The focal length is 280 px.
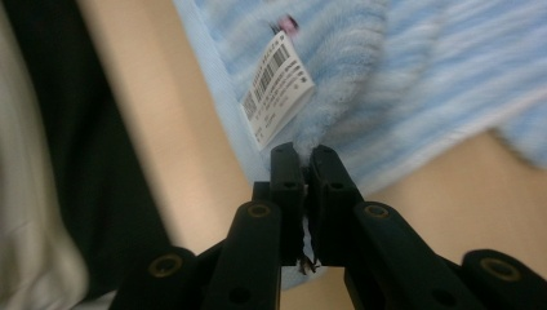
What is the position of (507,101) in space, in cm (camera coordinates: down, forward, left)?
(-3.5, 18.4, -15.5)

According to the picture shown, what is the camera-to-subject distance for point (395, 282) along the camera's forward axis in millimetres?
52

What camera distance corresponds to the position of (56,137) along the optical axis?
7.88 inches

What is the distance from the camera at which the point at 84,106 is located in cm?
20.2

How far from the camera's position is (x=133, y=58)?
182 millimetres

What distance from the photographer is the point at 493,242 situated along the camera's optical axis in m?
0.196

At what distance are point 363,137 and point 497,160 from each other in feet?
0.343

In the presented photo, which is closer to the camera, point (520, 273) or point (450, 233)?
point (520, 273)

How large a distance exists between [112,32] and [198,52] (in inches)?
2.34

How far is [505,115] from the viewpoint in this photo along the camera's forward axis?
0.606 feet

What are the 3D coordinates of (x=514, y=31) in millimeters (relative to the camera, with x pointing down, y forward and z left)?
(-81, 184, -159)

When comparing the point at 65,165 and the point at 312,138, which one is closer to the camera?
the point at 312,138

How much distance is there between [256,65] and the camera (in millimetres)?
174

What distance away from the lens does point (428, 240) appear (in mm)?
192

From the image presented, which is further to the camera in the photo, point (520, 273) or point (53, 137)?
point (53, 137)

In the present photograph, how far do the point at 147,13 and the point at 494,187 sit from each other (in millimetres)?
267

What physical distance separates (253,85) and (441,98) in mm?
124

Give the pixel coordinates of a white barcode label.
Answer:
(278, 97)
